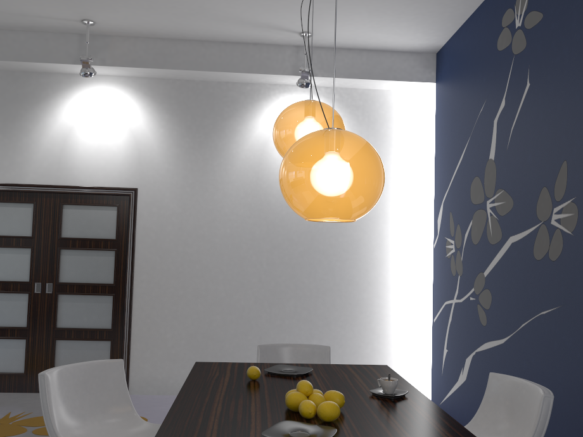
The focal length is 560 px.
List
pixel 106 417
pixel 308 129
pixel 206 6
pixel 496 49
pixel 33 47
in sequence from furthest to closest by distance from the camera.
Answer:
pixel 33 47 → pixel 206 6 → pixel 496 49 → pixel 106 417 → pixel 308 129

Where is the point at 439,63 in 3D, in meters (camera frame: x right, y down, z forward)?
(1.46, -1.54, 5.58)

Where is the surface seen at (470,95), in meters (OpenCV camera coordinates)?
(1.50, -1.03, 4.73)

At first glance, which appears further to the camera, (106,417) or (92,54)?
(92,54)

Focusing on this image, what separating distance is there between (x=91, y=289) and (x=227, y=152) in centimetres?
194

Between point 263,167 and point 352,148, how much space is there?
13.3 feet

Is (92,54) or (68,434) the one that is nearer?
(68,434)

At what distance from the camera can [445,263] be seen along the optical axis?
17.0 ft

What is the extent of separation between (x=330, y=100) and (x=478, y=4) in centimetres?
178

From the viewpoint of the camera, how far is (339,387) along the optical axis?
269 cm

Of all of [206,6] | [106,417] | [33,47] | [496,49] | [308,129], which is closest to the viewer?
[308,129]

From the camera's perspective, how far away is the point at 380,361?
5.74 meters

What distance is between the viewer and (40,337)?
5.55m

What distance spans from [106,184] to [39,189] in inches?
25.7

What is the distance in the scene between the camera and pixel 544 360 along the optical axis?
3381 millimetres

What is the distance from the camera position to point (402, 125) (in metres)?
5.92

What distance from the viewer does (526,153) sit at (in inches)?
146

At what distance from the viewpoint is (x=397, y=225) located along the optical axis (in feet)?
19.2

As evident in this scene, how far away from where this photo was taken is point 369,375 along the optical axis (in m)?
2.98

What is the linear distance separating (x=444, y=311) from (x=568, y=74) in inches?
101

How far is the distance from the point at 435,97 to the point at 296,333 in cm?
287

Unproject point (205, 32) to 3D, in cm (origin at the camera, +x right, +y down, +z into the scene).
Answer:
(-81, -175, 532)

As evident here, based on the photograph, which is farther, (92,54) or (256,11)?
(92,54)
